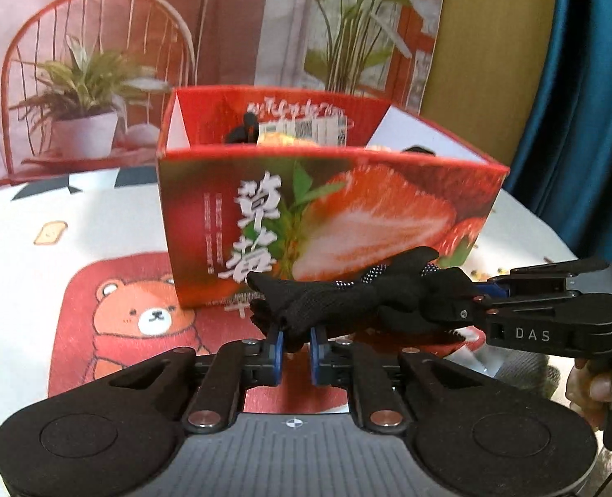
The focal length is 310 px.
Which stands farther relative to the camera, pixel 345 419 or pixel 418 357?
pixel 418 357

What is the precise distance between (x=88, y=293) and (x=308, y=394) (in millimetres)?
191

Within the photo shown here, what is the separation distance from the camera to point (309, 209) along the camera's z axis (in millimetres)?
197

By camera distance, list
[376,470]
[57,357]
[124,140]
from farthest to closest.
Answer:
[124,140], [57,357], [376,470]

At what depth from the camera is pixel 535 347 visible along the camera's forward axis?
0.13 m

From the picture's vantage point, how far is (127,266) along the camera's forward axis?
24.3 centimetres

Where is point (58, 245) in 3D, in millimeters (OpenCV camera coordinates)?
(-254, -4, 247)

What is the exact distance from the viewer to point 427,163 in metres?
0.20

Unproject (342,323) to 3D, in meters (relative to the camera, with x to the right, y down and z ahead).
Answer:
(0.018, 0.037, 0.153)

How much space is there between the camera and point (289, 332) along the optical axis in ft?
0.42

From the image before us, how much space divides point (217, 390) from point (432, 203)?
21.4 cm

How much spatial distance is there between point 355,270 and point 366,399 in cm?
18.7

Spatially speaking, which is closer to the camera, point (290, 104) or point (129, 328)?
point (129, 328)

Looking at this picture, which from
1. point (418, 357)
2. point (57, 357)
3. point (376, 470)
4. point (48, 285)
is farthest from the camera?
point (48, 285)

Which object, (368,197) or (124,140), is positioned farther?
(124,140)

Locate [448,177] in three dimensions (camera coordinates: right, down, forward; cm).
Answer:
(10.9, -5.5, 21.8)

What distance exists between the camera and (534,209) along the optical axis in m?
0.61

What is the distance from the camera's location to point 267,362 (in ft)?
0.31

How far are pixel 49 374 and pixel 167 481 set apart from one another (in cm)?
19.4

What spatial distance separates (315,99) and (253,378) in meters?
0.35

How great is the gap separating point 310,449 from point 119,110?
1.924ft

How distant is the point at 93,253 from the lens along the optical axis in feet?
0.81

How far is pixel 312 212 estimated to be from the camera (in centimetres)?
19.9
